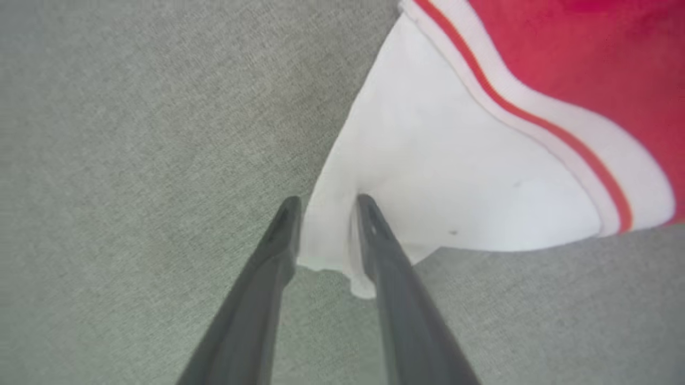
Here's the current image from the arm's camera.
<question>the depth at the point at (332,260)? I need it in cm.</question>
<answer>about 12 cm</answer>
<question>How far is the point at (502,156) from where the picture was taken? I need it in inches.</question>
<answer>about 5 in</answer>
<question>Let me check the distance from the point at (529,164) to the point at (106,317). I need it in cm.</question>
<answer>about 23 cm</answer>
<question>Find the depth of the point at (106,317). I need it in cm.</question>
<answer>about 14 cm</answer>
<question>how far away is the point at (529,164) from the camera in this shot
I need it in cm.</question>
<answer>about 11 cm</answer>
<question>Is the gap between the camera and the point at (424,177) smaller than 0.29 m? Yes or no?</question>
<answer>yes</answer>
